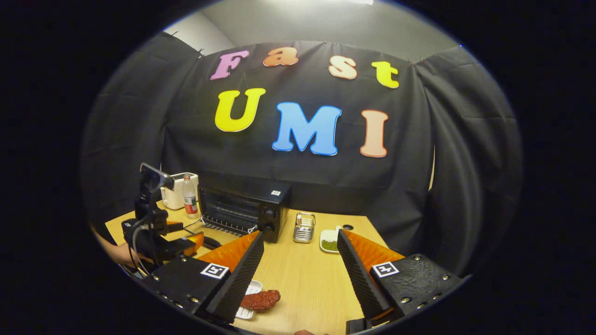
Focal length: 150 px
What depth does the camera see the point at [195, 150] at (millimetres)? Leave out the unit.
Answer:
811
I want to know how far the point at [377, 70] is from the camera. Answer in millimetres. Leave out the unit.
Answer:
661
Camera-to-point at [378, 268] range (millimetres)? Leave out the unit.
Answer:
63
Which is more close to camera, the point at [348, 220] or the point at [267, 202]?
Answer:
point at [267, 202]
